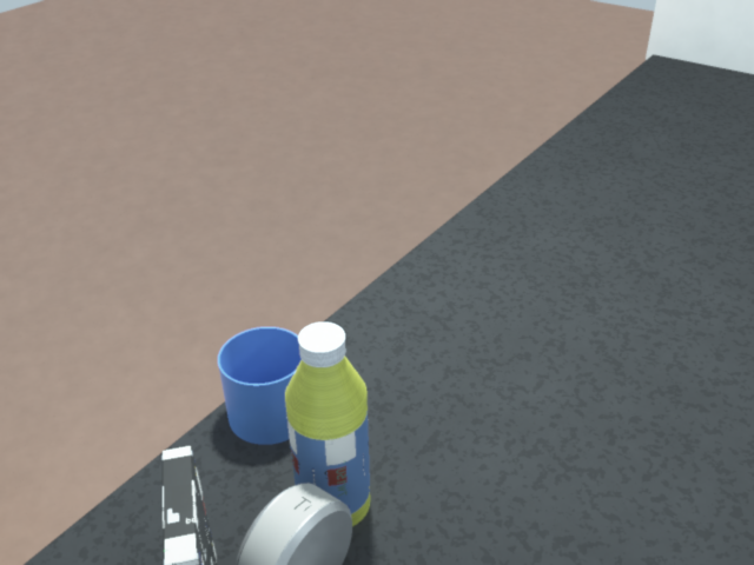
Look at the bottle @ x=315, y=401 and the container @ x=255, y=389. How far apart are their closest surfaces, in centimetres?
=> About 4.7cm.
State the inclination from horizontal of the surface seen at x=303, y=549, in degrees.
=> About 89 degrees.
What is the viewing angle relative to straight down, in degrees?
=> About 54 degrees.
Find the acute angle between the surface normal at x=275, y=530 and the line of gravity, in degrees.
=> About 21 degrees.
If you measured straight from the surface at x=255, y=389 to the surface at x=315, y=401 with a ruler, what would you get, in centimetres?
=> About 11.7cm.
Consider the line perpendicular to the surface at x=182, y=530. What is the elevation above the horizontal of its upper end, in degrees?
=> About 90 degrees.
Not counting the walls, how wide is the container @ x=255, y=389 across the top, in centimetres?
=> About 6.9cm.
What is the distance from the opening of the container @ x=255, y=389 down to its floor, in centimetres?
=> About 6.5cm.
